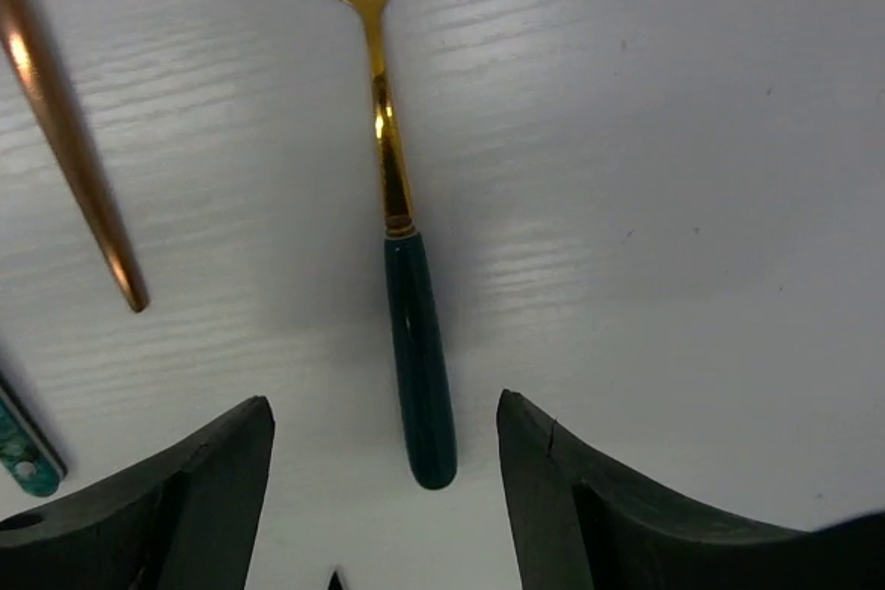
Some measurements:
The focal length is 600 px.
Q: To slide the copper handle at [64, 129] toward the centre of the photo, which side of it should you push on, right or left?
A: left
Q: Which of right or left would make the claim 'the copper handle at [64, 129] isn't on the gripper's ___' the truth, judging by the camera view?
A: right
